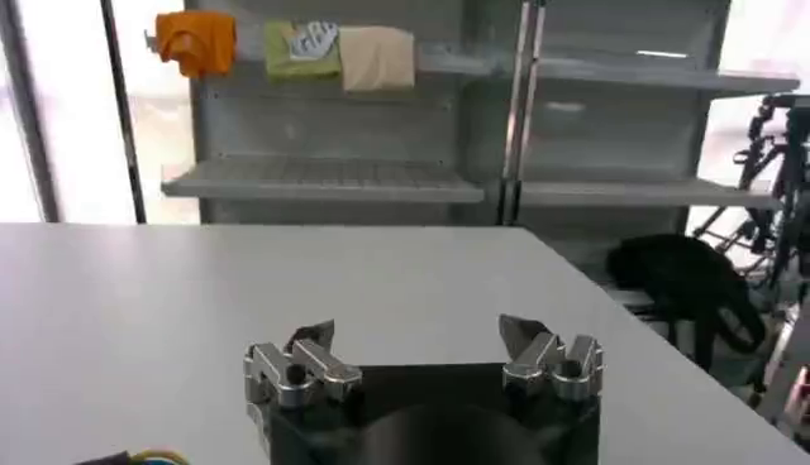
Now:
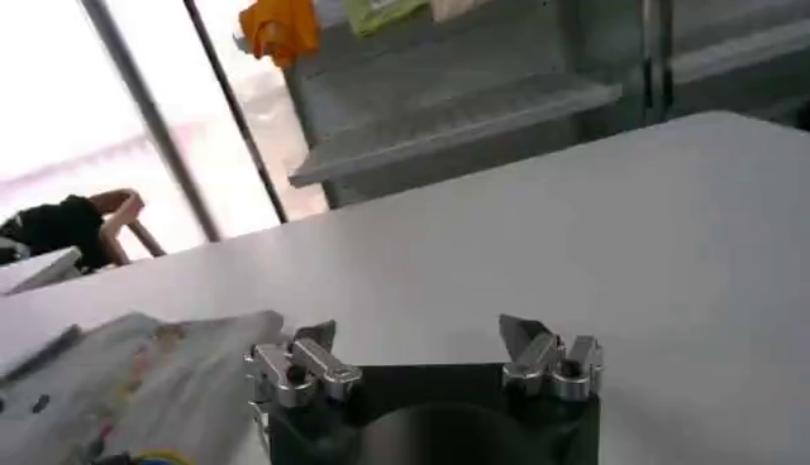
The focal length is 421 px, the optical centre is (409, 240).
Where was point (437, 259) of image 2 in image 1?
[260, 288]
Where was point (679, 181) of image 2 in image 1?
[472, 273]
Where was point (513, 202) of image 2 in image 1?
[346, 258]
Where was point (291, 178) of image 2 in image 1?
[165, 184]
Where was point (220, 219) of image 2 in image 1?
[66, 202]
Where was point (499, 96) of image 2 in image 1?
[388, 169]
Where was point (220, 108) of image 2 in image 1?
[110, 91]
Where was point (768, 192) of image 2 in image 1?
[520, 295]
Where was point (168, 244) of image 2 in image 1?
out of view
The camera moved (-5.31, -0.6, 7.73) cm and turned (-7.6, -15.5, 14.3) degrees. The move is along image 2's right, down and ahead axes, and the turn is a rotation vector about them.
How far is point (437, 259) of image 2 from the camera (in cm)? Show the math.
In image 1: (260, 288)
Lens distortion: small
Without the rotation = (260, 288) rotated by (7.6, 15.5, -14.3) degrees = (388, 251)
Parallax in x = 388 - 437 = -49 px
Pixels from centre = 388 - 409 = -21 px
Depth = (focal length * move right - pixels from centre * move ahead) / parallax = (421 * (-5.31) - (-21) * 7.73) / (-49) = (-2235.51 - (-162.33)) / (-49) = -2073.18 / (-49) = 42.3 cm
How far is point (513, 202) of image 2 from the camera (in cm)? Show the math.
In image 1: (346, 258)
Lens distortion: small
Without the rotation = (346, 258) rotated by (7.6, 15.5, -14.3) degrees = (459, 203)
Parallax in x = 459 - 513 = -54 px
Pixels from centre = 459 - 409 = 50 px
Depth = (focal length * move right - pixels from centre * move ahead) / parallax = (421 * (-5.31) - 50 * 7.73) / (-54) = (-2235.51 - 386.5) / (-54) = -2622.01 / (-54) = 48.6 cm
